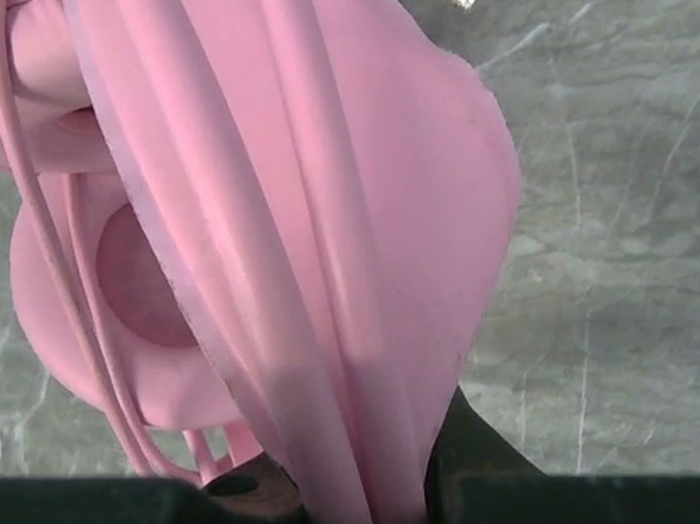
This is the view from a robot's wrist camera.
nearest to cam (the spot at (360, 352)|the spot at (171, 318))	spot at (360, 352)
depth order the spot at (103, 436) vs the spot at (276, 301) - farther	spot at (103, 436)
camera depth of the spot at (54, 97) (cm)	13
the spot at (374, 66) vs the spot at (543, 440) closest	spot at (374, 66)
